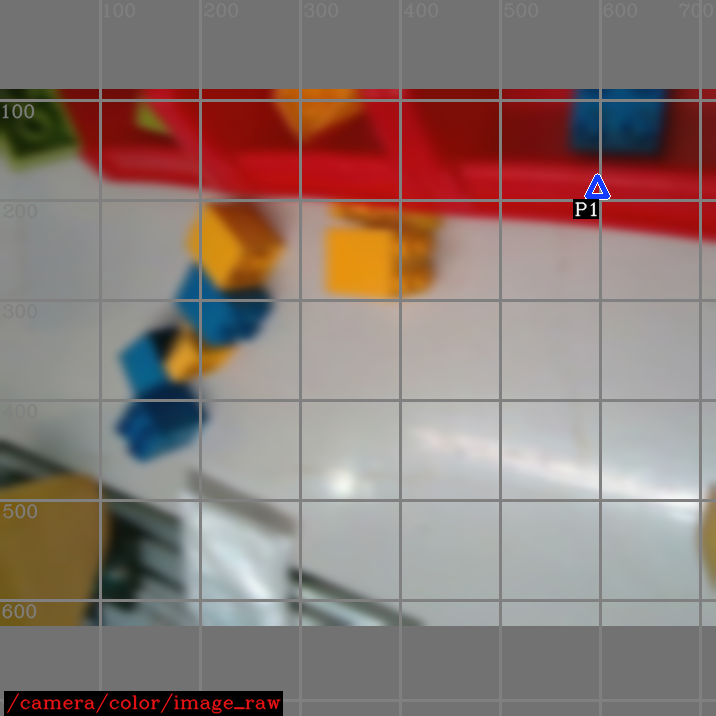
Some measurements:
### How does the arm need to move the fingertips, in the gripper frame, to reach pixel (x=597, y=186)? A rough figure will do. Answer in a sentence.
To touch pixel (x=597, y=186), the robot must shift its gripper 7cm to the right, 1cm up and 13cm forward.

